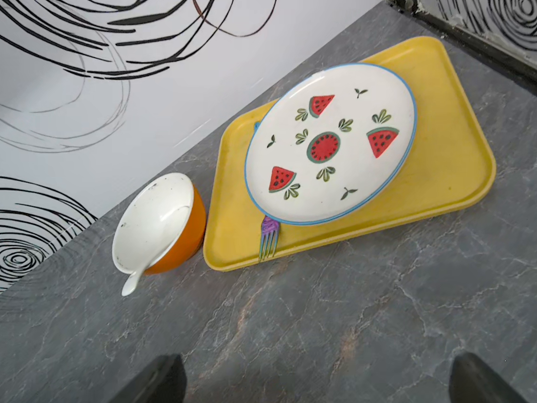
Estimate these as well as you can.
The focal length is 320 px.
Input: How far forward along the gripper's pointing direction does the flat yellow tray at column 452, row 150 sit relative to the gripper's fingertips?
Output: 219 mm
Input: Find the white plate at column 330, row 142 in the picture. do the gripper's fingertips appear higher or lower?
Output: lower
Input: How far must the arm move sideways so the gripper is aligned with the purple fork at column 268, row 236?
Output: 53 mm left
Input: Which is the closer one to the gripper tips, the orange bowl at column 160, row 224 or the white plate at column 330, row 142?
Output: the white plate
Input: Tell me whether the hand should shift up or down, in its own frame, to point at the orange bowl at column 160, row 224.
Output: down
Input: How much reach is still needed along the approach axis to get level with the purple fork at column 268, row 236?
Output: 221 mm
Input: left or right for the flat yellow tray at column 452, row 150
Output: right
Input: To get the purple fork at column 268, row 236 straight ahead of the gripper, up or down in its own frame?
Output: down
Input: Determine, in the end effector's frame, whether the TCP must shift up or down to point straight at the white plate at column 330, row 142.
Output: down
